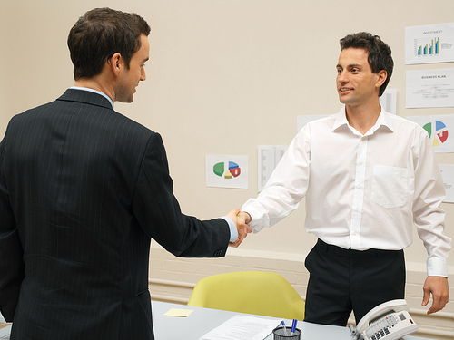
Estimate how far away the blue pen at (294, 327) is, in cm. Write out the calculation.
Edge pixels: (295, 319), (292, 334)
Actual size parallel to the image plane: about 5.3 cm
Size in the image = sqrt((295 - 292)^2 + (334 - 319)^2) = 15 px
Focal length: about 450 px
Depth = focal length * actual size / size in the image = 450 * 5.3 / 15 = 159.0 cm
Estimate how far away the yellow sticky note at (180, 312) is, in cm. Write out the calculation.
Edge pixels: (163, 315), (193, 310)
Actual size parallel to the image plane: about 13.4 cm
Size in the image = sqrt((193 - 163)^2 + (315 - 310)^2) = 30 px
Depth = focal length * actual size / size in the image = 450 * 13.4 / 30 = 201.0 cm
